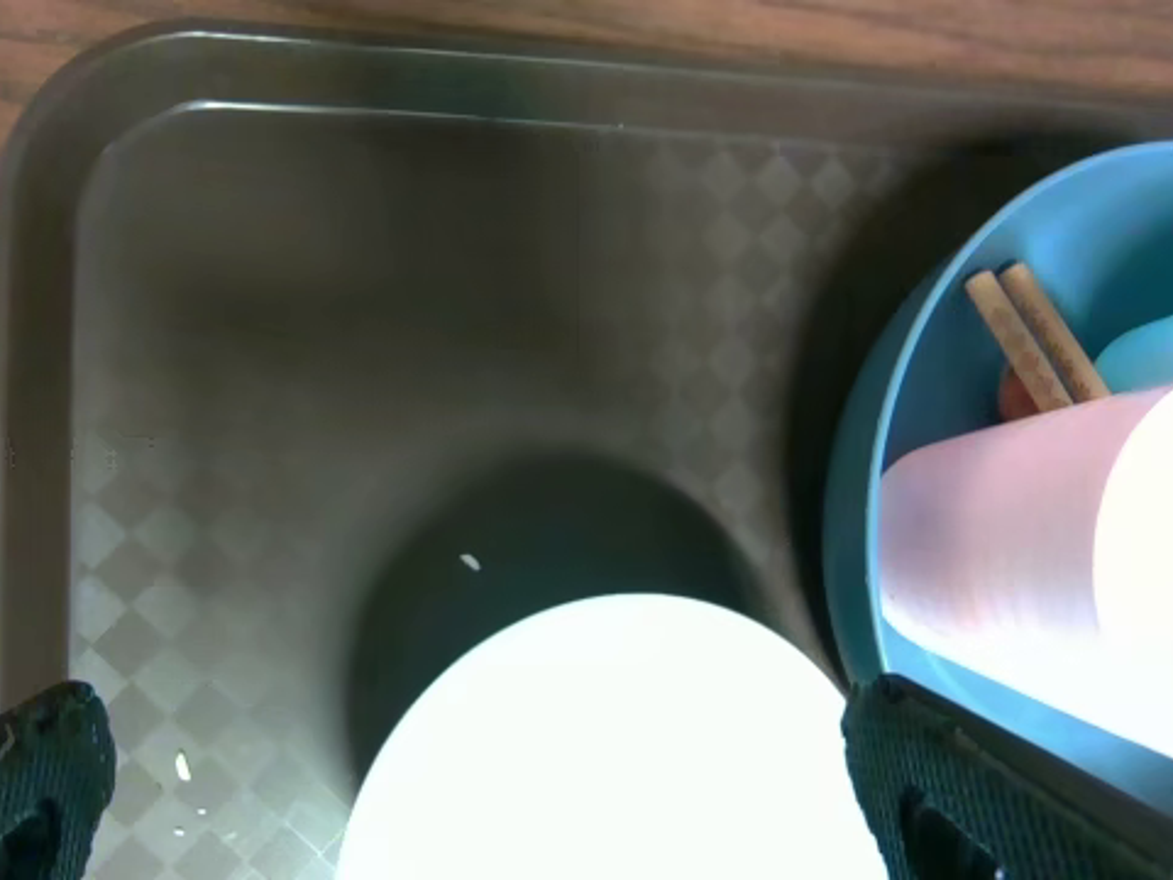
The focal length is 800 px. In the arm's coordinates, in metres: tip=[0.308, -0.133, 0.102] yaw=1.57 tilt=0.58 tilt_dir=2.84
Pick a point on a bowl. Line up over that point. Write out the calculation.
Bowl: pixel (1127, 231)
Spot straight below the gripper: (386, 615)
Offset right in the picture ~ 0.200 m
Offset up in the picture ~ 0.105 m
Picture right, in the arm's axes = (cos(yaw), sin(yaw)) = (cos(1.57), sin(1.57)) = (0.001, 1.000)
Picture up, in the arm's axes = (-sin(yaw), cos(yaw)) = (-1.000, 0.001)
Move = offset right * picture right + offset up * picture up = 0.200 * (0.001, 1.000) + 0.105 * (-1.000, 0.001) = (-0.105, 0.200) m
Target = tip + move = (0.308, -0.133) + (-0.105, 0.200) = (0.203, 0.067) m
Distance to move = sqrt((-0.105)**2 + 0.200**2) = 0.226 m
Lined up before moving (within 0.02 m)? 0.226 >= 0.02, so no
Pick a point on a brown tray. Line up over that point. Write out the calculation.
Brown tray: pixel (448, 301)
Spot straight below the gripper: (386, 615)
Offset right in the picture ~ 0.015 m
Offset up in the picture ~ 0.081 m
Picture right, in the arm's axes = (cos(yaw), sin(yaw)) = (cos(1.57), sin(1.57)) = (0.001, 1.000)
Picture up, in the arm's axes = (-sin(yaw), cos(yaw)) = (-1.000, 0.001)
Move = offset right * picture right + offset up * picture up = 0.015 * (0.001, 1.000) + 0.081 * (-1.000, 0.001) = (-0.081, 0.015) m
Target = tip + move = (0.308, -0.133) + (-0.081, 0.015) = (0.227, -0.118) m
Distance to move = sqrt((-0.081)**2 + 0.015**2) = 0.082 m
Lined up before moving (within 0.02 m)? 0.082 >= 0.02, so no
